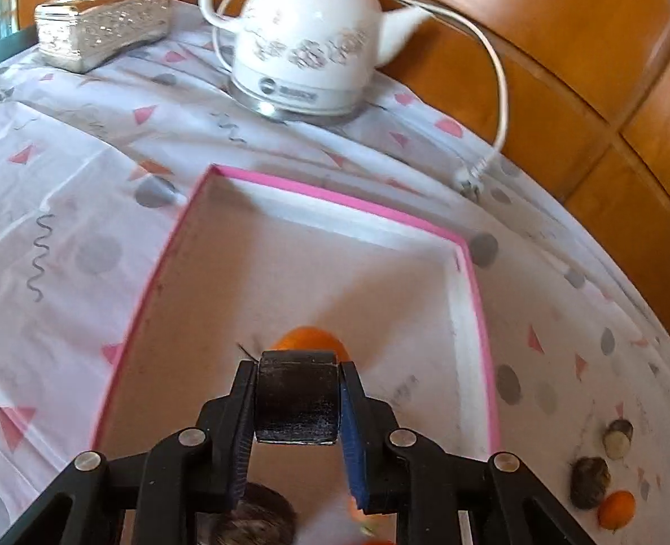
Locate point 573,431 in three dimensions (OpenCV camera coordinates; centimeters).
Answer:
(21.2, 13.4, 22.6)

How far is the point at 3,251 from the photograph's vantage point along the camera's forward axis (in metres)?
0.147

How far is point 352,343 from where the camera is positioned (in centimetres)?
19.6

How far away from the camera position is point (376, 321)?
211 millimetres

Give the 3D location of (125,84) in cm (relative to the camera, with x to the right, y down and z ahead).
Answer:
(-21.5, -20.4, 27.9)

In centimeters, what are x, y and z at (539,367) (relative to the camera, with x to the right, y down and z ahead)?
(17.4, 7.7, 24.7)

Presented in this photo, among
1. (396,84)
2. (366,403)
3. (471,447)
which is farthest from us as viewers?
(396,84)

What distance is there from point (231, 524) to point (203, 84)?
0.385 meters

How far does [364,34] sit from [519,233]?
0.261 meters

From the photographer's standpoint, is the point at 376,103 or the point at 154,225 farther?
the point at 376,103

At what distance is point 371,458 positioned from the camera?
0.071 meters

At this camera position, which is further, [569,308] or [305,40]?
[569,308]

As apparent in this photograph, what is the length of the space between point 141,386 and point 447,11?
446mm

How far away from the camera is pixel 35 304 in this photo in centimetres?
14.1

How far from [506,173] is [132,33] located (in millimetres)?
516

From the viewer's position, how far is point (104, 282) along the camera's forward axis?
16.7 cm

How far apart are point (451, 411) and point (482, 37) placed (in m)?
0.347

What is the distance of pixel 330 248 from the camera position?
0.232 m

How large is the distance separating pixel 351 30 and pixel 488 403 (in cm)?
31.1

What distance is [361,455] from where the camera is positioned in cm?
7.2

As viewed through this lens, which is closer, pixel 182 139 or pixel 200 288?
pixel 200 288

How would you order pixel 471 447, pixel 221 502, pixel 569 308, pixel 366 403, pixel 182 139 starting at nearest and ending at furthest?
pixel 221 502
pixel 366 403
pixel 471 447
pixel 182 139
pixel 569 308

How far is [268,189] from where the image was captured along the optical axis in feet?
0.720
